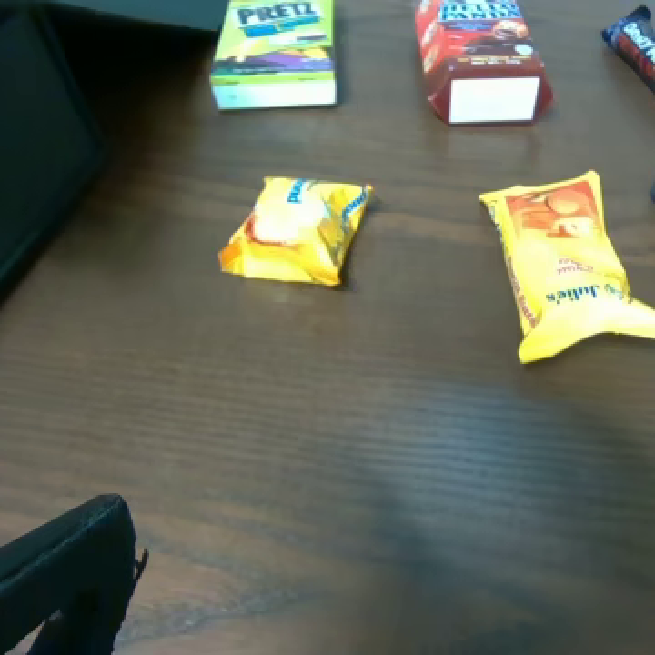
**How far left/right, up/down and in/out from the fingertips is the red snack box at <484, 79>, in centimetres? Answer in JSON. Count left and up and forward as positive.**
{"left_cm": -4.4, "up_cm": 5.8, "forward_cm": 31.7}

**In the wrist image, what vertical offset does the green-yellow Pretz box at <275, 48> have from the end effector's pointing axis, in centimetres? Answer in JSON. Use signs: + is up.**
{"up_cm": 7.6}

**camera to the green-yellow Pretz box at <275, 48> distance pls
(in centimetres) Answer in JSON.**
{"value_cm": 38.6}

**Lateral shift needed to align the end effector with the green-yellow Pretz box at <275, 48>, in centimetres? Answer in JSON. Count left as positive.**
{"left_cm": 9.0}

